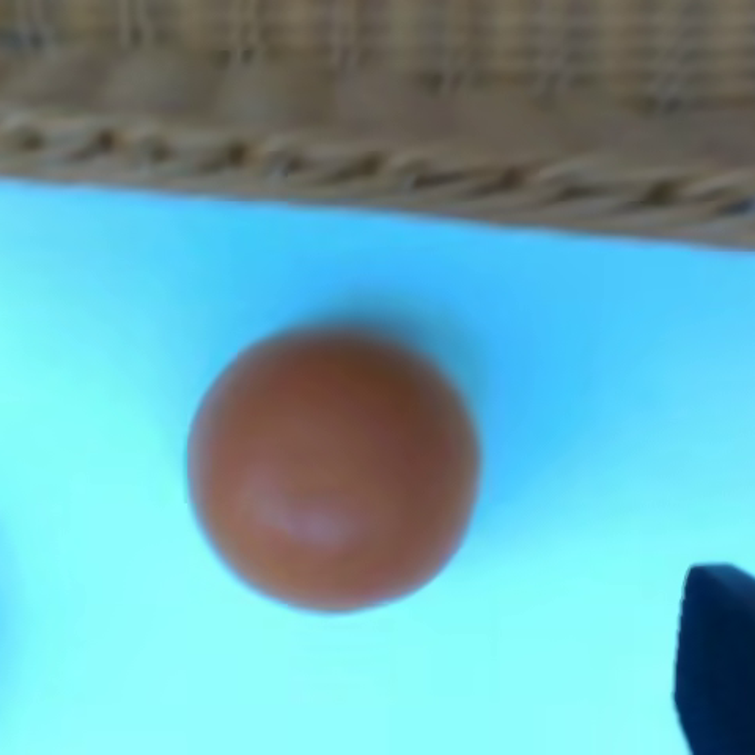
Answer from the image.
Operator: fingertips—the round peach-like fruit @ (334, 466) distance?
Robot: 7.3 centimetres.
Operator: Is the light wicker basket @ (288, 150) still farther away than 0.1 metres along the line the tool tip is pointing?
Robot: nope
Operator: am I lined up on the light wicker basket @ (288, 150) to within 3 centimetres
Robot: nope
